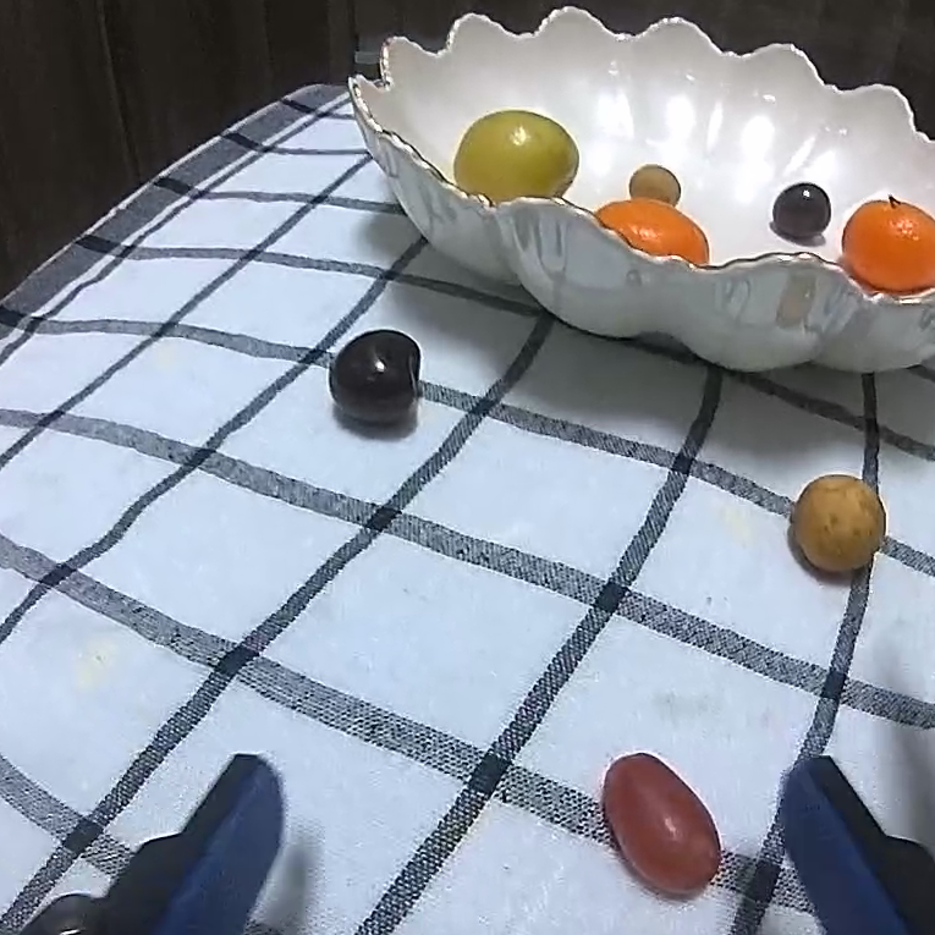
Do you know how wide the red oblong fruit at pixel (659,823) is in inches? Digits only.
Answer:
0.7
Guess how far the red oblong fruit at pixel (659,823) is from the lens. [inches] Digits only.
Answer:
5.3
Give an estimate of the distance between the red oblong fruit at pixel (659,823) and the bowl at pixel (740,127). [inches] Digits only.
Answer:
14.3
